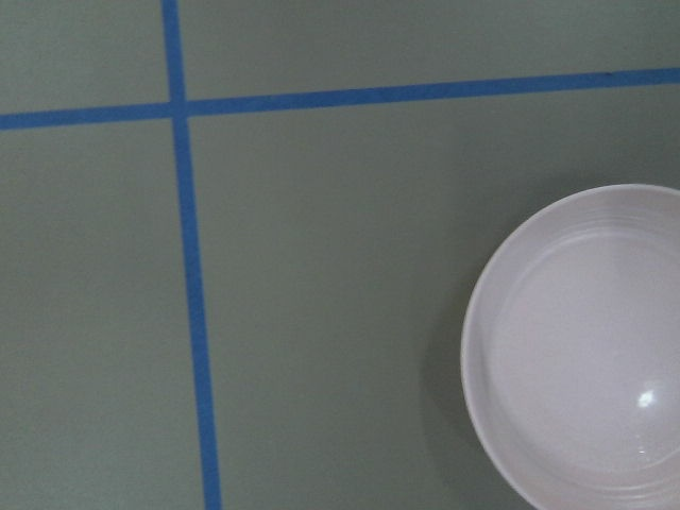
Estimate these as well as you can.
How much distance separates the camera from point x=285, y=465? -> I'd estimate 28.7 centimetres.
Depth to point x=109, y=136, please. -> Around 28.6 centimetres.
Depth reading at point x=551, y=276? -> About 28.8 centimetres from the camera.
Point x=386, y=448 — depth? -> 28.8 centimetres, roughly.
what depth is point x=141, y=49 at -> 28.7 centimetres or so.
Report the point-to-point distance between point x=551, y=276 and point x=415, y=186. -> approx 9.5 centimetres
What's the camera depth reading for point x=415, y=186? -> 28.8 centimetres or so.
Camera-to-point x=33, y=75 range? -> I'd estimate 28.6 centimetres.
